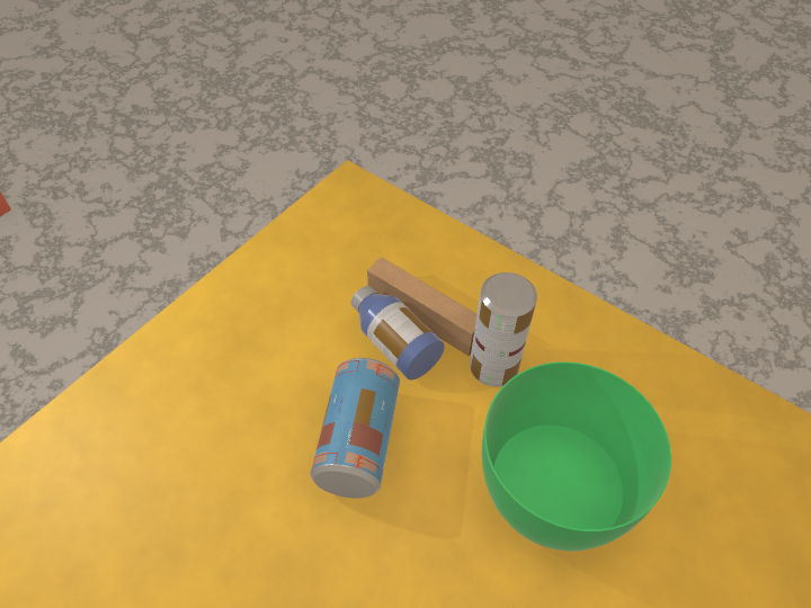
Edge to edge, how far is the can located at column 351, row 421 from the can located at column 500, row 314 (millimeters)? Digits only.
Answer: 82
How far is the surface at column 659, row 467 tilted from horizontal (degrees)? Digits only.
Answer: 87
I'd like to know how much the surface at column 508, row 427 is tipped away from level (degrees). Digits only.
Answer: 72
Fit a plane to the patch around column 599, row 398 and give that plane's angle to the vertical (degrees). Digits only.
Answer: 7
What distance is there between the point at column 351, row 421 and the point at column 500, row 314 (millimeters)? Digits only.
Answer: 169
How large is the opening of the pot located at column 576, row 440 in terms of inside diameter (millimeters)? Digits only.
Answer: 156
